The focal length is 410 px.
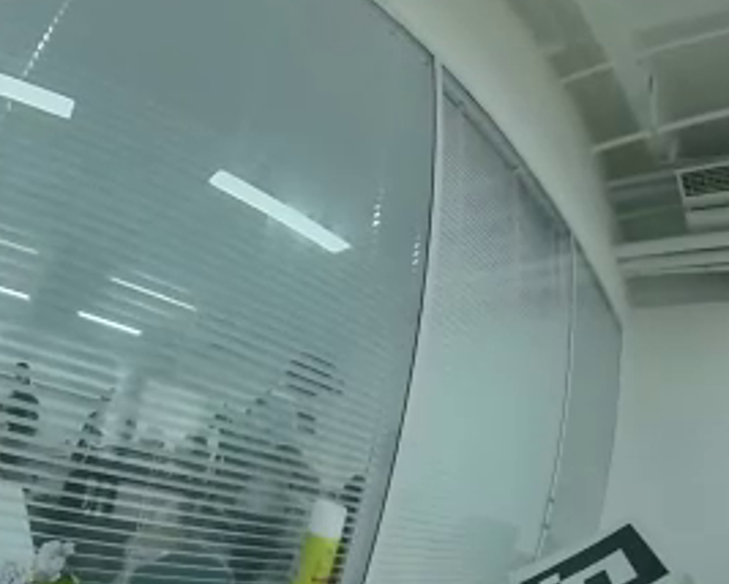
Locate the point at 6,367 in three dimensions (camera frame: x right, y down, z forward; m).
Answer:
(-0.440, 0.067, 0.386)

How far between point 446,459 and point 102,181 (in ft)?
3.22

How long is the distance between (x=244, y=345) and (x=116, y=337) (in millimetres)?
218

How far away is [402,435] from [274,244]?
0.49 m

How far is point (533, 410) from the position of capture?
1503 millimetres

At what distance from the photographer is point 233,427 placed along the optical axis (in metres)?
0.62

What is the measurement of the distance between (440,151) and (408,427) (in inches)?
29.68

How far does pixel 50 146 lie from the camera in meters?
0.50

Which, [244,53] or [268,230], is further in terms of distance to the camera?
[244,53]

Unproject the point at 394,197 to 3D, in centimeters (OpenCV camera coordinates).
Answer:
(7.3, -21.7, 104.9)

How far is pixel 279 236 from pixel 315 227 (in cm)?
9.1

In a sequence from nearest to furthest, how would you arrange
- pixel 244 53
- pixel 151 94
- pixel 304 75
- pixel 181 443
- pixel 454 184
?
pixel 181 443
pixel 151 94
pixel 244 53
pixel 304 75
pixel 454 184

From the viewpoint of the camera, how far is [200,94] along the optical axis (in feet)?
2.34

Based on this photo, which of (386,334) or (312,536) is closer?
(312,536)

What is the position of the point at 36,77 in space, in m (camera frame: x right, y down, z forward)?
(-0.439, -0.370, 0.502)

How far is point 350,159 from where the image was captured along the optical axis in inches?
37.96

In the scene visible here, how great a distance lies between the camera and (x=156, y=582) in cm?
46.1

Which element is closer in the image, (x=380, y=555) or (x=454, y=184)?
(x=380, y=555)

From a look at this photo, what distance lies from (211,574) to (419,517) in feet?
1.86

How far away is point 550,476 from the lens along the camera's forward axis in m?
1.61

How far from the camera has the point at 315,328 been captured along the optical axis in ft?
2.58

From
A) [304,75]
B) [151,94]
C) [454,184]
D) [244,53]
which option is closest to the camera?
[151,94]

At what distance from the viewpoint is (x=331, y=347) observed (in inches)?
31.86
